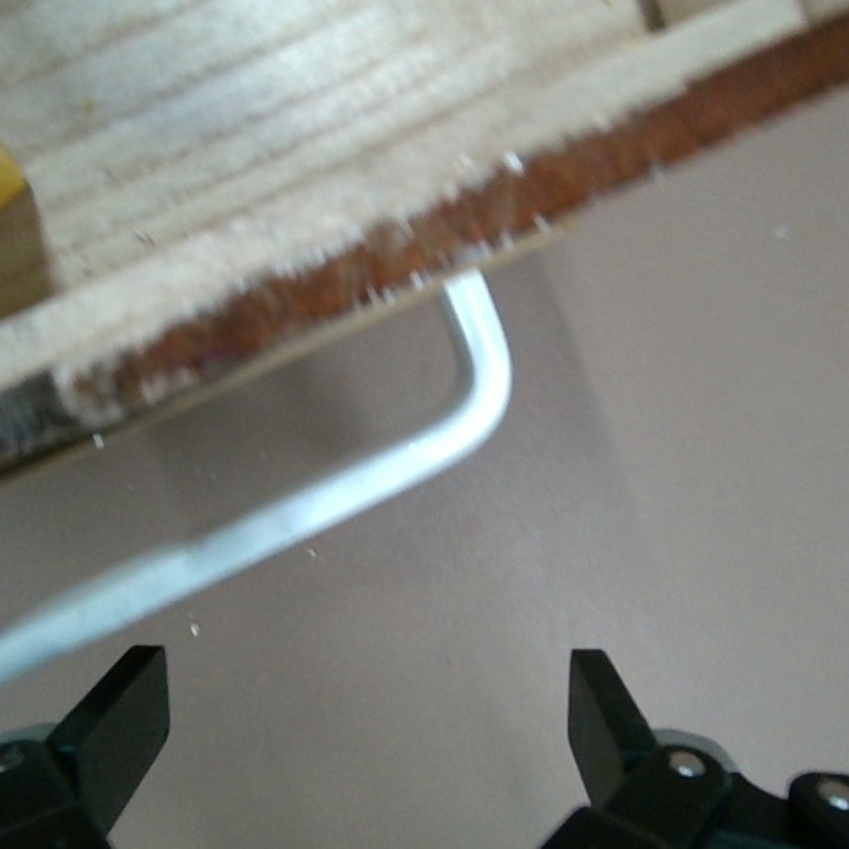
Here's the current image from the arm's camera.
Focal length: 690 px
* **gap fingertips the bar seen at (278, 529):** 6 centimetres.
